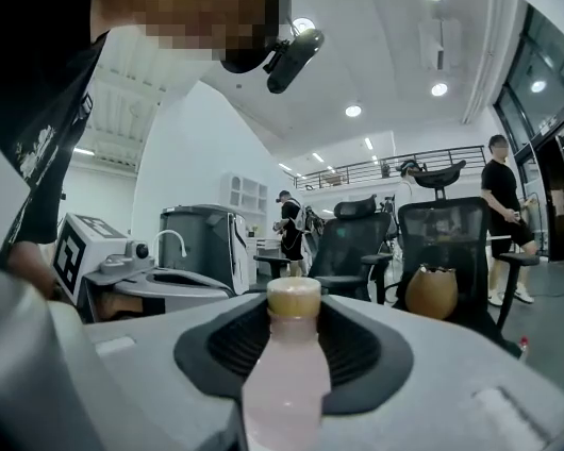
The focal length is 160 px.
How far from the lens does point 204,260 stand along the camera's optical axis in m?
1.172

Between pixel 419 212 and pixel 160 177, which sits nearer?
pixel 419 212

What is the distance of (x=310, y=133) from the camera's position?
638.4 cm

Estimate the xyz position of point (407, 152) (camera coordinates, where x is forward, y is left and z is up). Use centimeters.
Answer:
(459.2, -455.2, 263.3)

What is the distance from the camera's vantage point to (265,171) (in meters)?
3.722

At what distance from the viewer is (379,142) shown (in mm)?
5757

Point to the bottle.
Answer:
[284, 374]

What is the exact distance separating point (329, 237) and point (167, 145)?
1715 millimetres

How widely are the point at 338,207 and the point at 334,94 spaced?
5.322m

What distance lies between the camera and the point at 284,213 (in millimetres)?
2525

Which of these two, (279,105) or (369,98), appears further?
(279,105)

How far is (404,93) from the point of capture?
338.6 cm

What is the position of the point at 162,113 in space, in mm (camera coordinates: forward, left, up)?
(1198, 1219, 1104)

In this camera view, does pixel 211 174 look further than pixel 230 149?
No

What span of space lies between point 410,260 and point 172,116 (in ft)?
7.662

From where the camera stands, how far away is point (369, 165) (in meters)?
5.448

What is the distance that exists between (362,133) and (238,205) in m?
5.883

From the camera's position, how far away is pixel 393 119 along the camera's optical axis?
459.6cm
